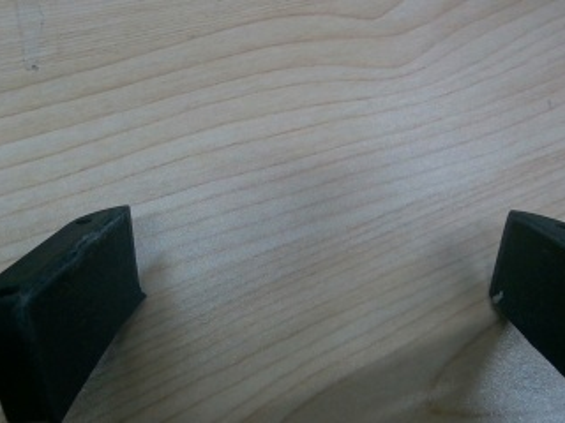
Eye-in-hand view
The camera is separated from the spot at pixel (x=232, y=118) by 121 millimeters.
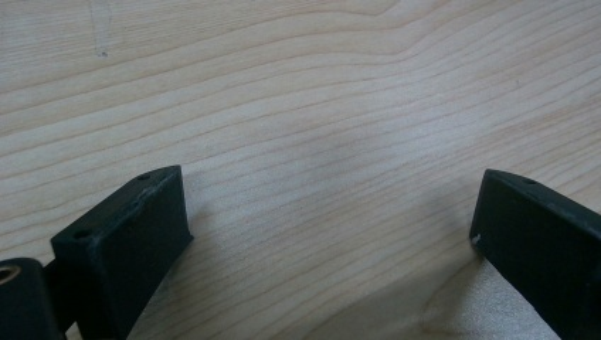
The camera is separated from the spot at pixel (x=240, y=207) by 101 millimeters.
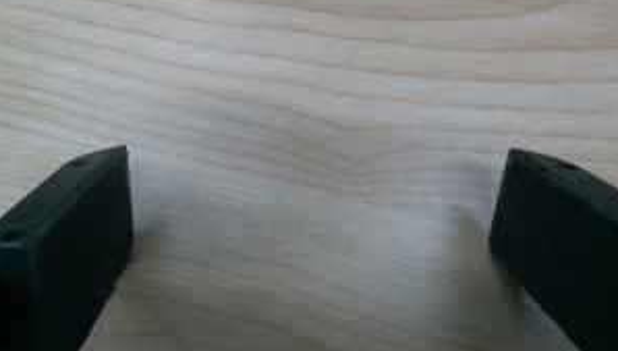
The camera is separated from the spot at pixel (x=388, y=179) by 109 millimeters.
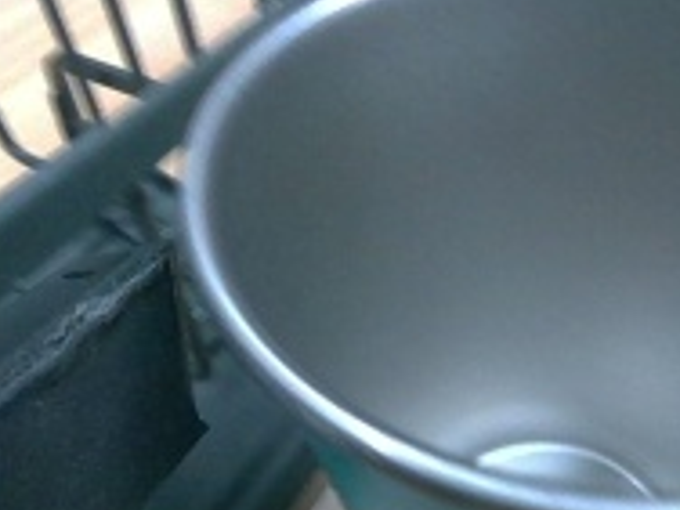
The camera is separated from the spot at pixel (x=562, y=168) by 124 millimeters.
